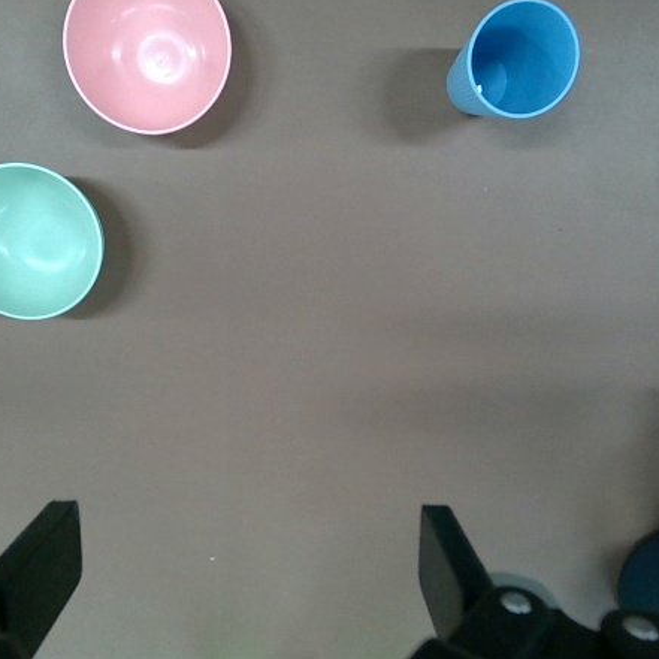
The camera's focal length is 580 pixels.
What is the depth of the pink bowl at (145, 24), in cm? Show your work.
Actual span ~ 13.5 cm
Edges: (63, 44), (230, 44)
Span in the image = 230 - 63 = 167 px
Distance = focal length * actual span / span in the image = 580 * 13.5 / 167 = 46.9 cm
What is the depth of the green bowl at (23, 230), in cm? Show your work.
Actual span ~ 13.6 cm
Edges: (23, 163), (23, 319)
Span in the image = 319 - 163 = 156 px
Distance = focal length * actual span / span in the image = 580 * 13.6 / 156 = 50.6 cm
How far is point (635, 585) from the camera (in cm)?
60.2
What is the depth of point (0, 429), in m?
0.589
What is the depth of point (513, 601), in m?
0.103
